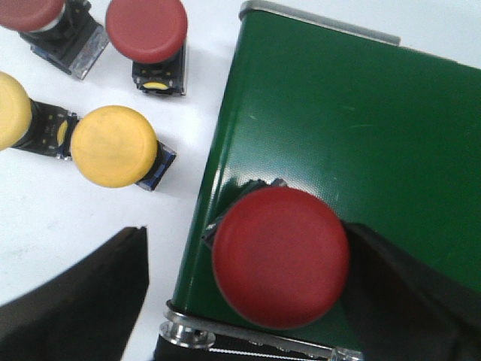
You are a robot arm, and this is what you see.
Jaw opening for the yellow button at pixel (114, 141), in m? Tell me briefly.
Approximately 0.037 meters.
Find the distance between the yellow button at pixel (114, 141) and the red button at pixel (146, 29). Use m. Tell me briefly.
approx 0.054 meters
